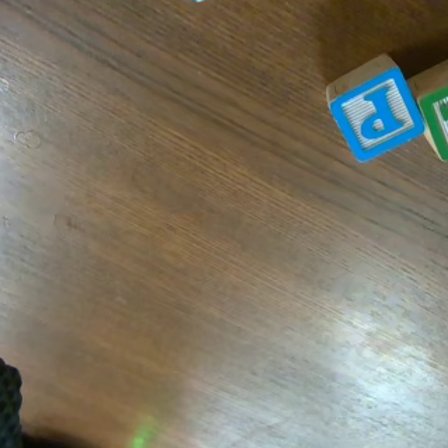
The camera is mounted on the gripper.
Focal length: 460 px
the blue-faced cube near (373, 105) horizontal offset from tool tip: right by 52 mm
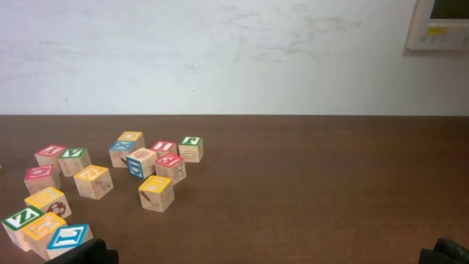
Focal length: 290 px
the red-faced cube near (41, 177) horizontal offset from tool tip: left by 268 mm
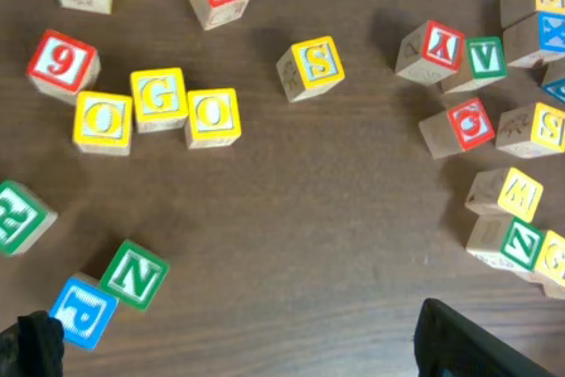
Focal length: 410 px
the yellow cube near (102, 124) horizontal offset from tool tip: left by 70 mm
